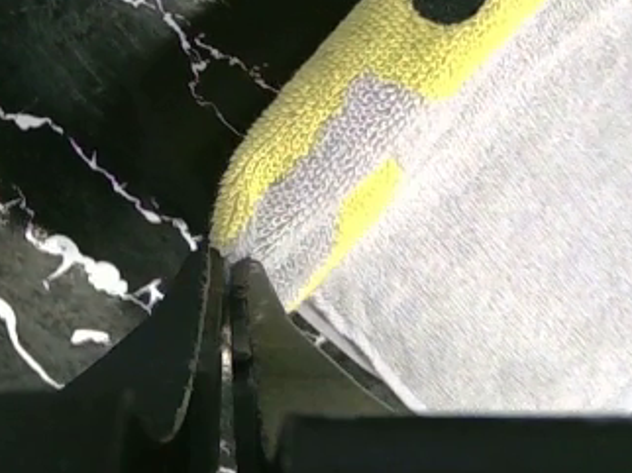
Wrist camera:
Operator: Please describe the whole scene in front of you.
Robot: A light grey terry-like cloth with a yellow patterned border covers much of the right side of the view. It rests on a black, marble-look surface with irregular white veins. My dark gripper fingers reach up from the bottom and meet the cloth's corner.
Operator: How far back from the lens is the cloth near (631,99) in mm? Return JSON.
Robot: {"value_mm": 248}
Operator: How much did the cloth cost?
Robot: I can't tell its price from the photo.
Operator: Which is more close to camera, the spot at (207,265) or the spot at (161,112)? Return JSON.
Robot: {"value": "spot at (207,265)"}
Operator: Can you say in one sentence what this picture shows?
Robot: A dark gripper is at the edge of a yellow and light grey cloth lying on a black surface with white veins.
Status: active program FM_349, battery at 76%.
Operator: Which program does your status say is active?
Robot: FM_349
